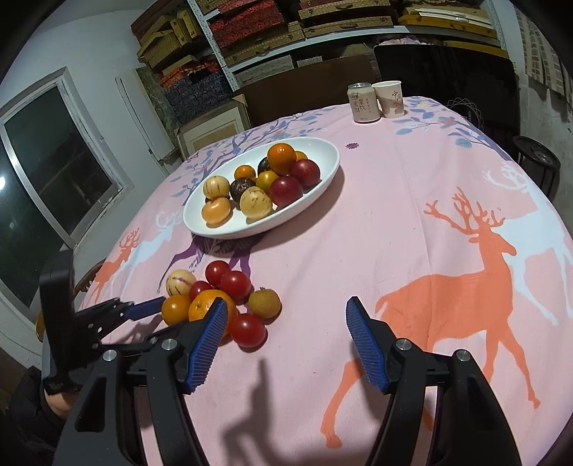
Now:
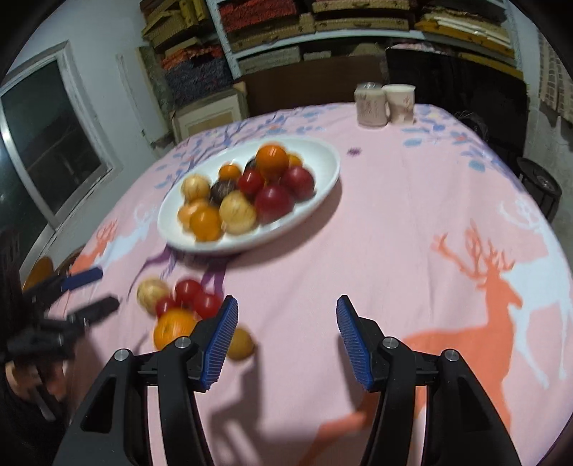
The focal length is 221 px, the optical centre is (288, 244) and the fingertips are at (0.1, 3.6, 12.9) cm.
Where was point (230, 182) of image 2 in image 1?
[247, 180]
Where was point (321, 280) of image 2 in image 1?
[332, 250]
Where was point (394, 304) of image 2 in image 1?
[397, 259]
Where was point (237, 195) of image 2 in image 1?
[254, 188]
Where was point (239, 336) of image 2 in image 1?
[267, 297]
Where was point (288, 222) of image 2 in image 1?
[300, 205]
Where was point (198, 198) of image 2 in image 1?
[219, 195]
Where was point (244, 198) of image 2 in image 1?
[261, 190]
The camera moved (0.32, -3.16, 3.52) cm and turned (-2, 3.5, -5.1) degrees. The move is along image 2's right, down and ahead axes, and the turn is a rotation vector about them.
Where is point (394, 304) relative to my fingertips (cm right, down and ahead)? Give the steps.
In image 1: (397, 259)
Lens distortion: too large to triangulate
Depth by eye ≈ 15.2 cm
Right of the camera ≈ 8.2 cm
Down from the camera ≈ 4.6 cm
Offset = (right, down, depth) − fingertips = (8.2, 4.6, 15.2) − (0.1, 3.6, 12.9) = (8.1, 1.0, 2.3) cm
Is that point where the fingertips would close? no
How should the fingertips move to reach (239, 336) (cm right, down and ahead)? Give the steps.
In image 1: (267, 297)
Lens distortion: too large to triangulate
Depth by eye ≈ 14.9 cm
Right of the camera ≈ -3.5 cm
Down from the camera ≈ 6.7 cm
Offset = (right, down, depth) − fingertips = (-3.5, 6.7, 14.9) − (0.1, 3.6, 12.9) = (-3.6, 3.1, 2.0) cm
Is that point where the fingertips would close? no
